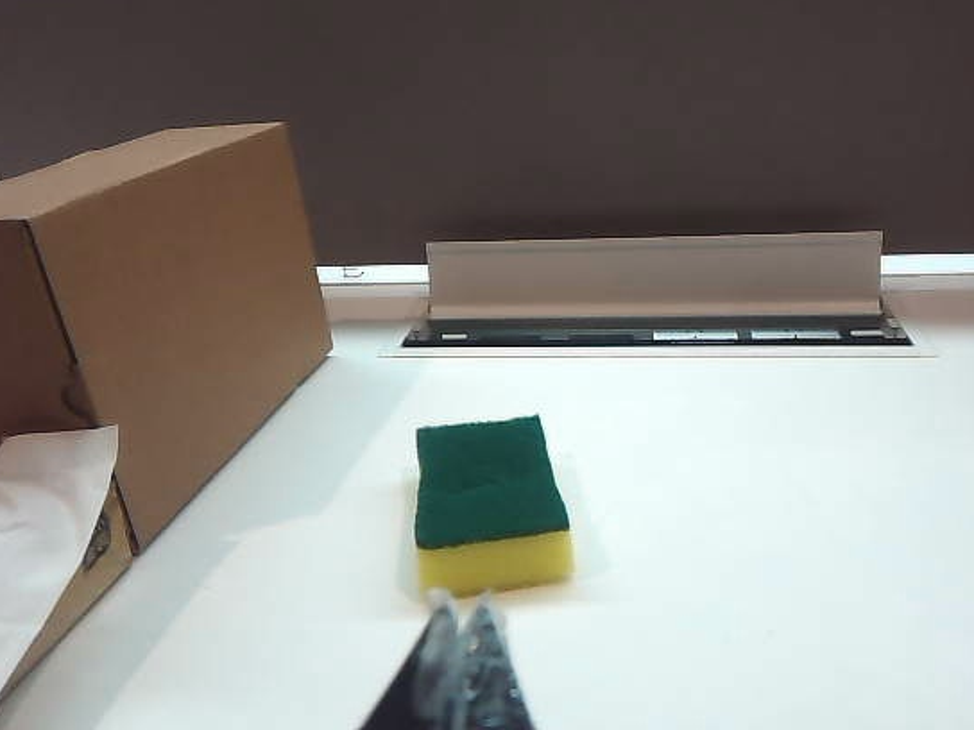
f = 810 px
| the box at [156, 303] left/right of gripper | left |
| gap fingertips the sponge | 29 cm |
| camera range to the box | 42 cm |
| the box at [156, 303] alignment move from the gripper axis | 20 cm to the left, then 14 cm down |
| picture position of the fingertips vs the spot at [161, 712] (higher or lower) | higher |
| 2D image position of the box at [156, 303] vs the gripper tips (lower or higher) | higher |
